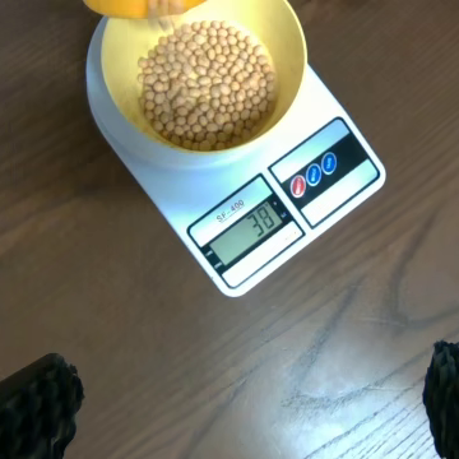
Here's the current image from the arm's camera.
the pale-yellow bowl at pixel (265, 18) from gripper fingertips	24 centimeters
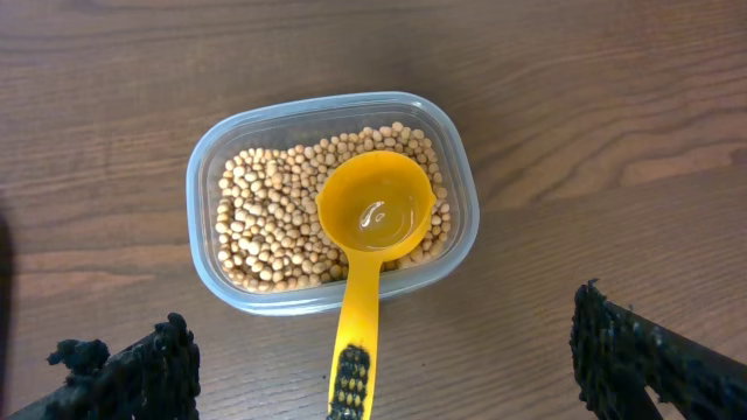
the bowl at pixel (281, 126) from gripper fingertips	17 centimeters
